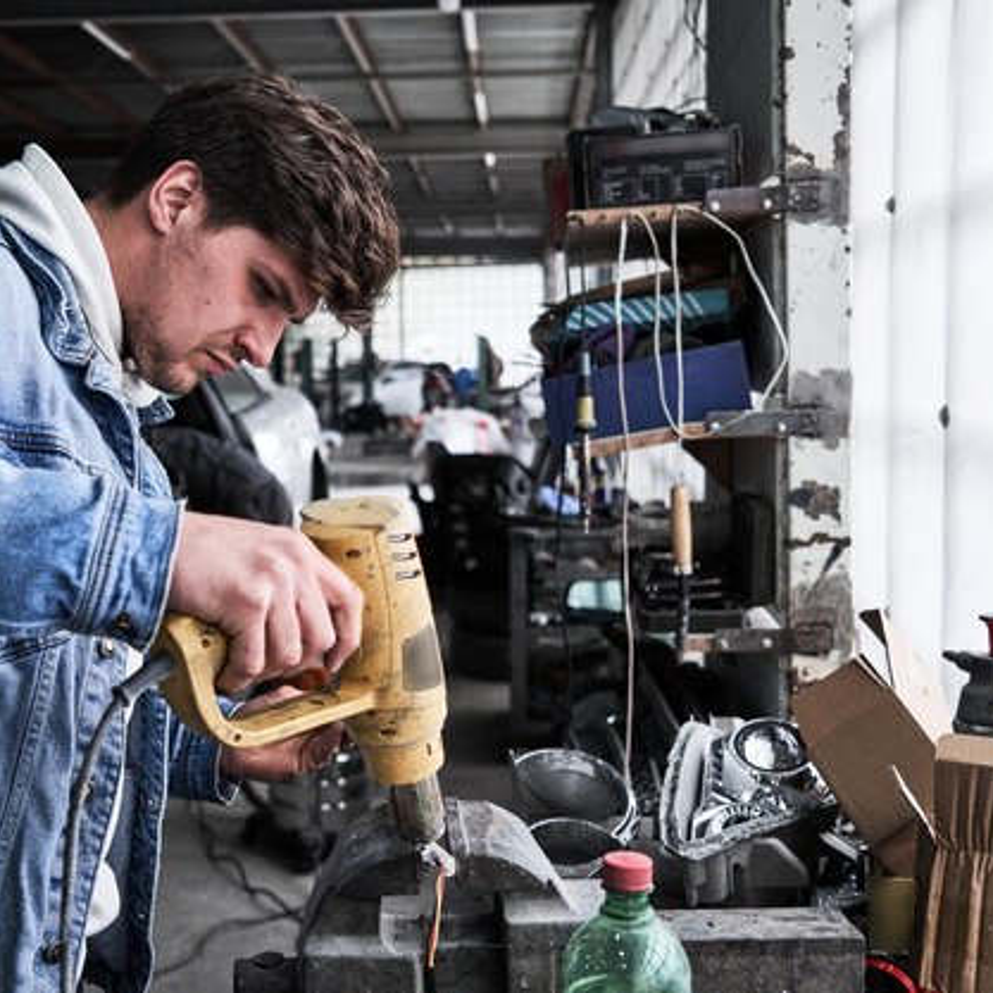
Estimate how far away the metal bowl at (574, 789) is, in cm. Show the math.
Endpoints: (511, 777), (636, 804)
Actual size ≈ 20.7 cm
Apparent size = √((636 - 511)² + (804 - 777)²) = 128 px
Focal length ≈ 1270 px
Distance from the camera = focal length × actual size / apparent size = 1270 × 20.7 / 128 = 205.4 cm
